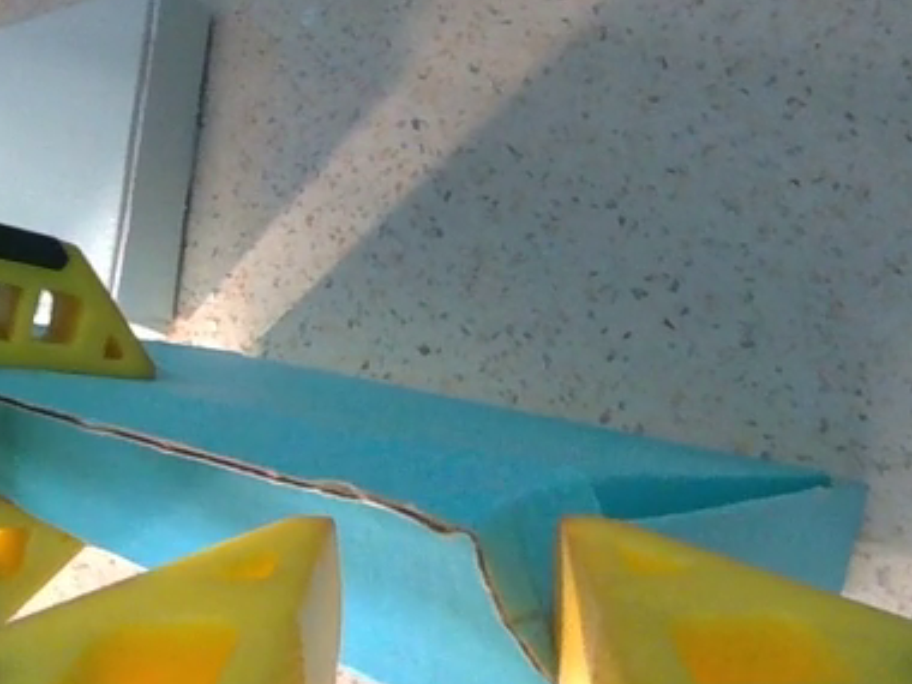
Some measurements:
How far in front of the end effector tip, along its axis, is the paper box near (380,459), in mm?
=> I'd say 26 millimeters.
